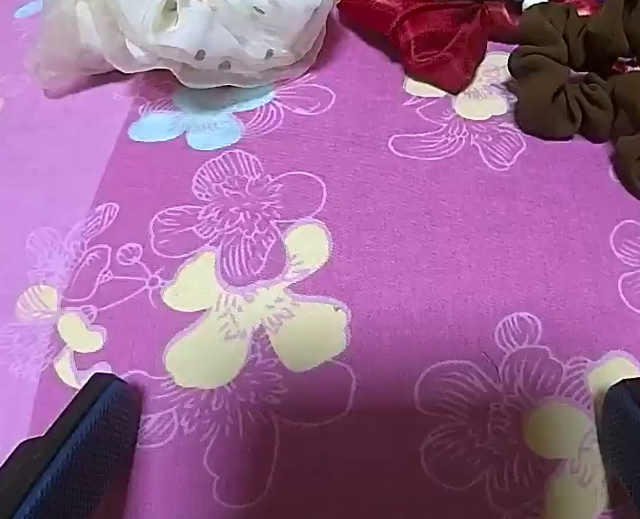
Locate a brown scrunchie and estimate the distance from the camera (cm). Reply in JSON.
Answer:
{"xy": [620, 94], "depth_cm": 13.5}

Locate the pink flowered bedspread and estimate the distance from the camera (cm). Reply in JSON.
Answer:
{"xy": [284, 184], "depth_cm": 15.0}

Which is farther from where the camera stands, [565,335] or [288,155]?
[288,155]

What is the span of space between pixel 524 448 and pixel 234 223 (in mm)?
90

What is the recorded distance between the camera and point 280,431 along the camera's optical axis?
0.375 ft

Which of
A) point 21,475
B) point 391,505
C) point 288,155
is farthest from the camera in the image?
point 288,155

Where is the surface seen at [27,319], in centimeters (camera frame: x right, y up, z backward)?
(-7.8, -1.6, -13.2)

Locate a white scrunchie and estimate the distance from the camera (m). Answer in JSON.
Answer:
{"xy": [186, 1], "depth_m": 0.154}

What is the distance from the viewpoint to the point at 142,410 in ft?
0.39

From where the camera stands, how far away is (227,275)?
0.14m

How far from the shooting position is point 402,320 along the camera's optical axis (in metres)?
0.13

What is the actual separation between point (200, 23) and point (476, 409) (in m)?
0.13

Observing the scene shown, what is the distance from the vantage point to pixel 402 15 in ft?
0.55

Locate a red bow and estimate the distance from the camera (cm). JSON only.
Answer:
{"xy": [429, 31], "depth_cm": 16.5}

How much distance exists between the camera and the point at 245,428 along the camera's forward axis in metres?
0.12

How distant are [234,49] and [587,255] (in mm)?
116

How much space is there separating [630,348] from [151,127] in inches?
5.92

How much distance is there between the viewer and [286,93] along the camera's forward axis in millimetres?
171

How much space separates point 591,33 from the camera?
13.5 cm

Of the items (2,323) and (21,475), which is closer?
(21,475)

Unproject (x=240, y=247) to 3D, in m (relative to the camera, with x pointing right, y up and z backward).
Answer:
(-0.020, 0.003, -0.141)
